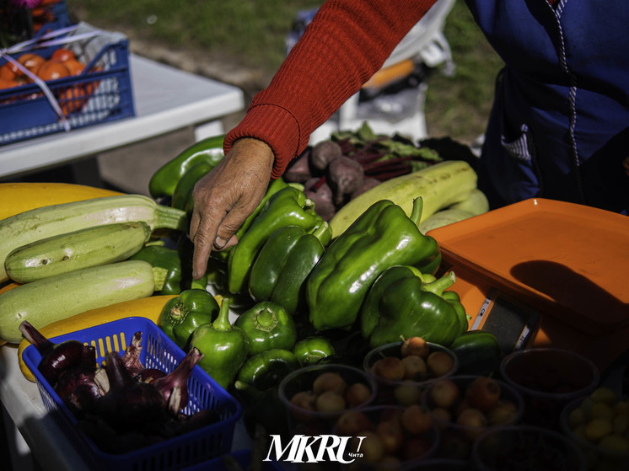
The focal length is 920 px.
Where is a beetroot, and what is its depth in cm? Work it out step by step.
Position in the image: (344, 178)
Edge pixels: (338, 205), (347, 157)
Size in the image = sqrt((347 - 338)^2 + (205 - 157)^2) = 49 px
True size: about 6.7 cm
Distance from the camera = focal length * true size / size in the image = 920 * 6.7 / 49 = 125.8 cm
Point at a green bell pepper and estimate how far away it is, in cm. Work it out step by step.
Position in the image: (367, 262)
Edge pixels: (309, 313), (421, 211)
Size in the image = sqrt((421 - 309)^2 + (313 - 211)^2) = 151 px
True size: about 16.3 cm
Distance from the camera = focal length * true size / size in the image = 920 * 16.3 / 151 = 99.3 cm
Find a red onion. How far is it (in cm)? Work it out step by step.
Position in the image: (127, 398)
Edge pixels: (104, 355), (142, 423)
Size in the image = sqrt((142 - 104)^2 + (423 - 355)^2) = 78 px
True size: about 7.5 cm
Distance from the camera = focal length * true size / size in the image = 920 * 7.5 / 78 = 88.5 cm
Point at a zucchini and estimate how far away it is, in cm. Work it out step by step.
Position in the image: (412, 187)
Edge pixels: (330, 221), (475, 173)
Size in the image = sqrt((475 - 330)^2 + (221 - 173)^2) = 153 px
True size: about 20.8 cm
Distance from the camera = focal length * true size / size in the image = 920 * 20.8 / 153 = 125.1 cm
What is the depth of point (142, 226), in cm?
119.8
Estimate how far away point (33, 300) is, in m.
1.085
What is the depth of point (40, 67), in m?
1.530
